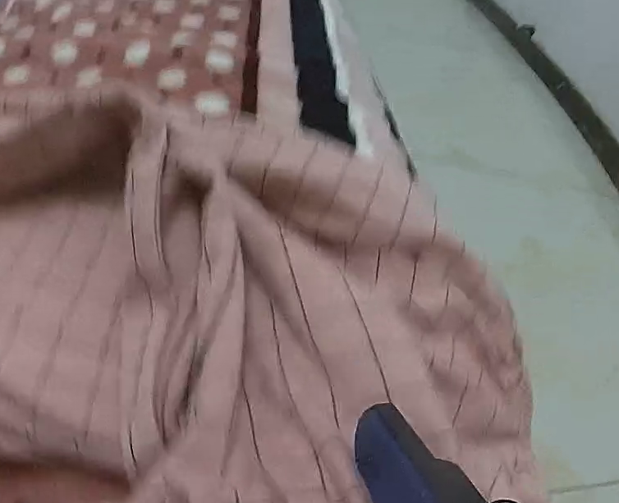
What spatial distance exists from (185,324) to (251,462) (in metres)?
0.051

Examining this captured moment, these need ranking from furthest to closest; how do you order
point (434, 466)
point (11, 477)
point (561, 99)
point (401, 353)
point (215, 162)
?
point (561, 99) > point (215, 162) > point (401, 353) > point (11, 477) > point (434, 466)

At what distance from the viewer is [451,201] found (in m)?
1.173

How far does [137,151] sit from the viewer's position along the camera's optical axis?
0.596 ft

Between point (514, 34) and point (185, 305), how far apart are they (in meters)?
2.311

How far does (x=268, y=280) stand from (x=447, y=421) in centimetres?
8.1

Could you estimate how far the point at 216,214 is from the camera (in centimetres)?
18.4

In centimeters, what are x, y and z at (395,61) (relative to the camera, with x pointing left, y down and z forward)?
(-32.7, -64.5, 166.3)

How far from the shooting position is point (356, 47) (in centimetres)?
44.8

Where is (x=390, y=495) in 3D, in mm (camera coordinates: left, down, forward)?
(-19, 48, 93)

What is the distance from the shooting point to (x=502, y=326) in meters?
0.215

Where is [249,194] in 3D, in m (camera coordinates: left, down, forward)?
(0.026, -0.025, 0.217)

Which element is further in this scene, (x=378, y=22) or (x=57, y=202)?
(x=378, y=22)

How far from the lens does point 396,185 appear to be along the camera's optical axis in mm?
230

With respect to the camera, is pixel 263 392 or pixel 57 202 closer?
pixel 263 392

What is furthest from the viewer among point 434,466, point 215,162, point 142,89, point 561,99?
point 561,99

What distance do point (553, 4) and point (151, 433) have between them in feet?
7.150

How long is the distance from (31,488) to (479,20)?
102.56 inches

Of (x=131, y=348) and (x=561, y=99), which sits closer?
(x=131, y=348)

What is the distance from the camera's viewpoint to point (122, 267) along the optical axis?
187mm

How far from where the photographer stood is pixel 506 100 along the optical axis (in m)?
1.631

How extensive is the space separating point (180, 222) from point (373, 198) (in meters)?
0.085

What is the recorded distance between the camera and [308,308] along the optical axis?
17.8cm
